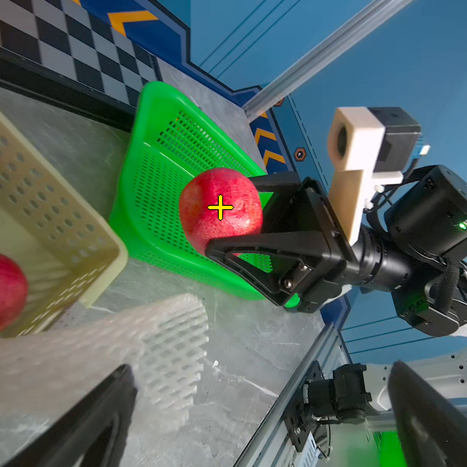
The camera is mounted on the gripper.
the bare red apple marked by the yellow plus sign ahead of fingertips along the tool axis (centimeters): 9.6
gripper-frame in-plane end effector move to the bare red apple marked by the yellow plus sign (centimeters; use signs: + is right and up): [-2.8, 2.3]
